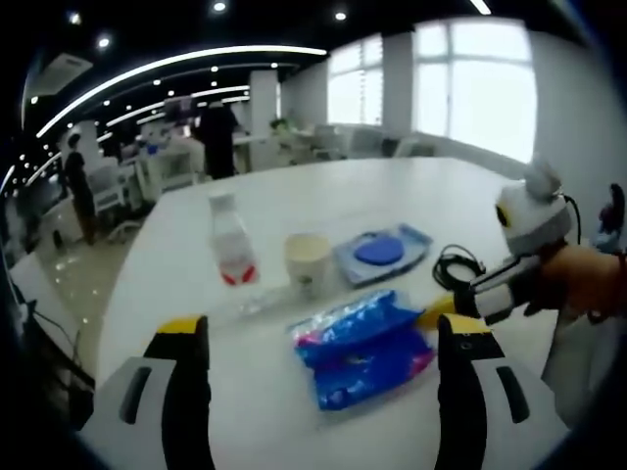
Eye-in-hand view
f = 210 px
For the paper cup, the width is 5.6 cm.
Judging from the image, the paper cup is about 8.8 cm long.
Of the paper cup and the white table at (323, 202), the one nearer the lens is the paper cup.
